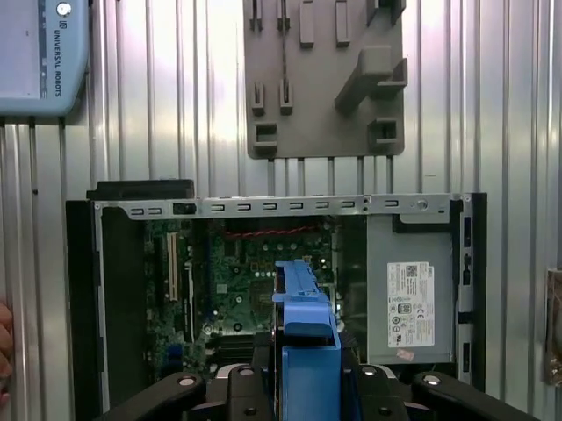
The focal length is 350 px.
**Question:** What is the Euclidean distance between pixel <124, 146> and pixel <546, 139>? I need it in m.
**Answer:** That's roughly 0.58 m.

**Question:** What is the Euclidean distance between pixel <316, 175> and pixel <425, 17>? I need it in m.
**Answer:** That's roughly 0.26 m.

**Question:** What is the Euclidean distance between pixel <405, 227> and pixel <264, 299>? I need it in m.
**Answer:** That's roughly 0.22 m.

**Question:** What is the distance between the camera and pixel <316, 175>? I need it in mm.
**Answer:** Depth: 468 mm.

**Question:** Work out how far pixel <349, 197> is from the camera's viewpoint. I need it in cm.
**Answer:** Approximately 30 cm.

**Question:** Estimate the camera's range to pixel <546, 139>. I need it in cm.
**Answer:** Roughly 47 cm from the viewpoint.

